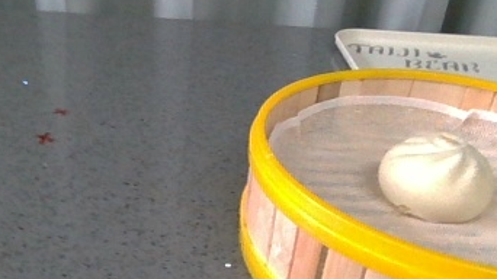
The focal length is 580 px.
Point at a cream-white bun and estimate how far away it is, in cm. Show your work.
Position in the image: (438, 179)
Opposite edges: (435, 135), (435, 221)
Apparent size = 221 − 135 = 86 px
Real size ≈ 4.6 cm
Depth = focal length × real size ÷ apparent size = 580 × 4.6 ÷ 86 = 31.0 cm
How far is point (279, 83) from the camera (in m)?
0.552
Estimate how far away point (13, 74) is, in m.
0.543
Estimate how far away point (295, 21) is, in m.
0.730
